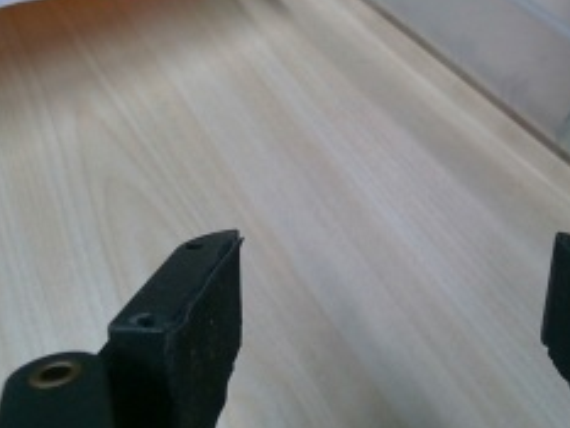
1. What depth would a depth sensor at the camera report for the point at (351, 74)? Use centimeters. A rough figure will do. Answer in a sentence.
I'd estimate 20 cm.
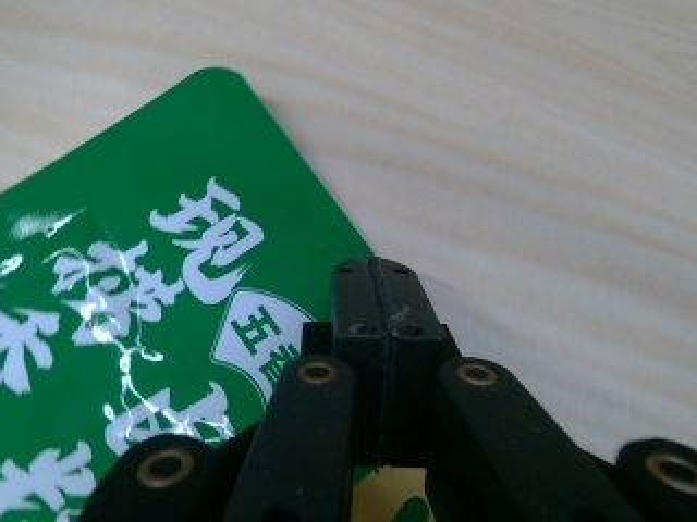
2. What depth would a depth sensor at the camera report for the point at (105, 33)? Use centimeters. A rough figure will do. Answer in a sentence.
I'd estimate 14 cm.
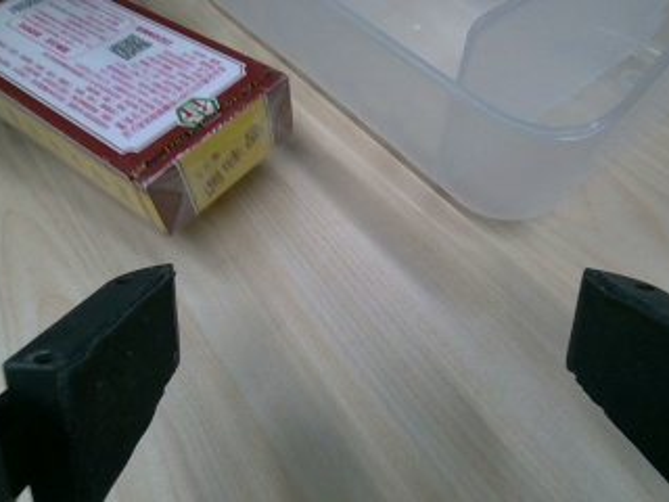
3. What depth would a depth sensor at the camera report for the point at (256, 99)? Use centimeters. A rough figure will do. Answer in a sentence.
I'd estimate 14 cm.
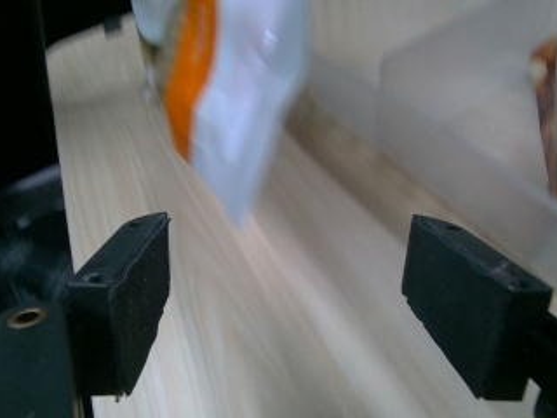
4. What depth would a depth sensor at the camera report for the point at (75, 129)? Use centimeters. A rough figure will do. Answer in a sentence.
I'd estimate 32 cm.
